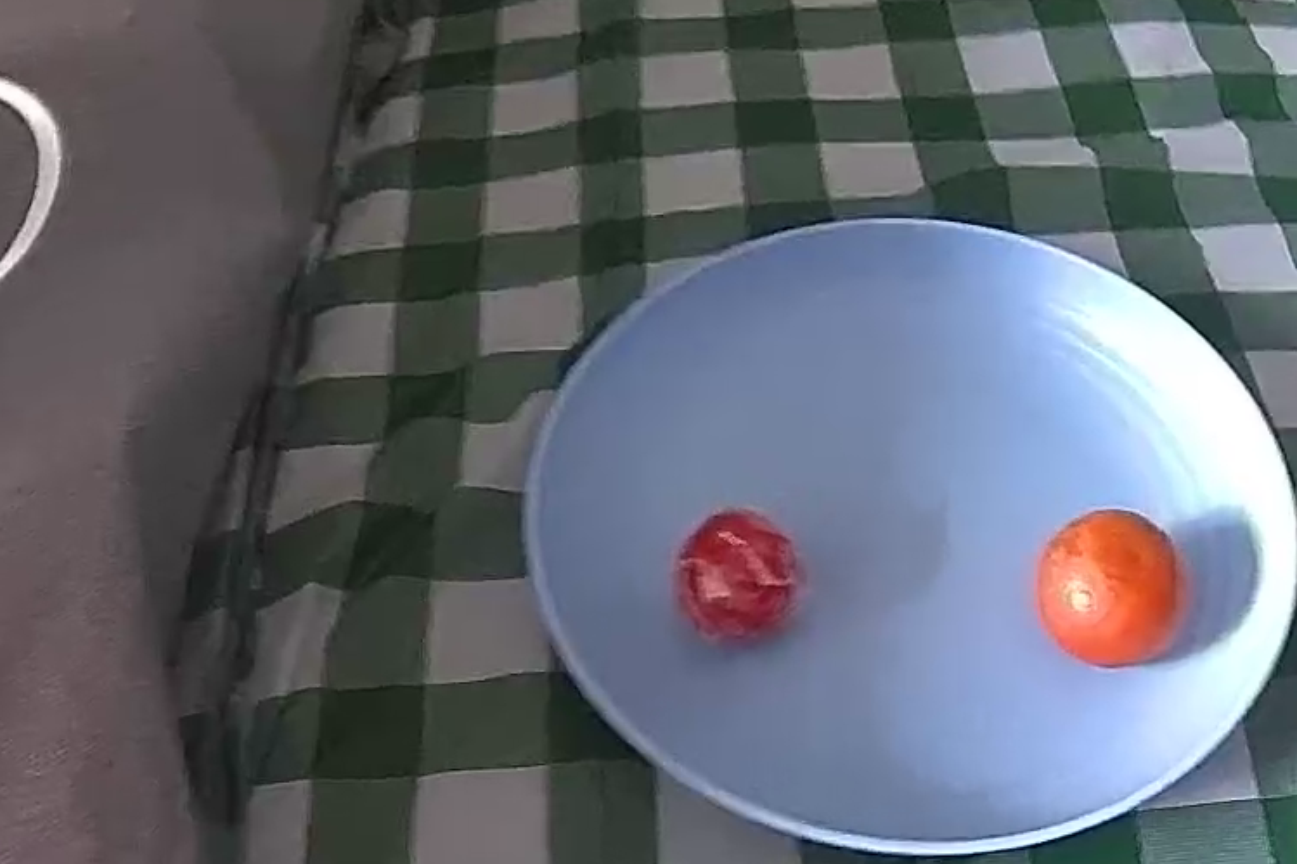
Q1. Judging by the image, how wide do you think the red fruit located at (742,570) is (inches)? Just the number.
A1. 1.2

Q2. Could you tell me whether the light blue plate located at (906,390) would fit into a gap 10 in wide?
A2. yes

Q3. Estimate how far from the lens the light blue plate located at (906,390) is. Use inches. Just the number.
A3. 14.0

